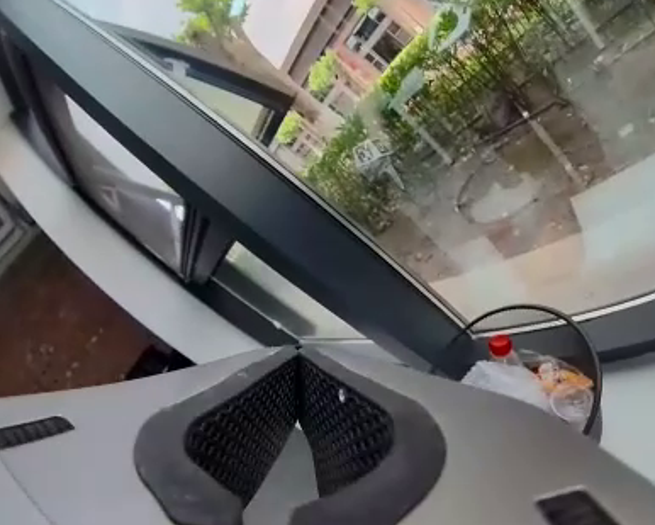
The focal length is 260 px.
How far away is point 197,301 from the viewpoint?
3.306 feet

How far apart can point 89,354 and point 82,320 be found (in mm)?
246

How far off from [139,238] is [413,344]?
104.1 cm

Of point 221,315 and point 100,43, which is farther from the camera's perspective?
point 221,315

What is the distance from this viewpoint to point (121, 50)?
0.260 m

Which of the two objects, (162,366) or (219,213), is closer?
(219,213)

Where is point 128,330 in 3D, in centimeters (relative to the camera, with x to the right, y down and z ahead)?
(-138.1, 53.0, 149.4)

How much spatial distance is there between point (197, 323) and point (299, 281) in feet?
2.613

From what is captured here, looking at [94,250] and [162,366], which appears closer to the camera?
[94,250]

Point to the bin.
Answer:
(540, 369)

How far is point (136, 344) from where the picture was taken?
1503mm

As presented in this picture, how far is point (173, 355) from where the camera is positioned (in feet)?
3.876

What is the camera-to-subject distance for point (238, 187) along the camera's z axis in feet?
1.159

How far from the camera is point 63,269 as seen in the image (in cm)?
131.5

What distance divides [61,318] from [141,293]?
3.933 feet

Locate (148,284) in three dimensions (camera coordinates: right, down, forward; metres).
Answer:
(-0.725, 0.111, 0.907)

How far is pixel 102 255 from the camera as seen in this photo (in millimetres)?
818

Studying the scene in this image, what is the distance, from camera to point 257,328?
111.2cm
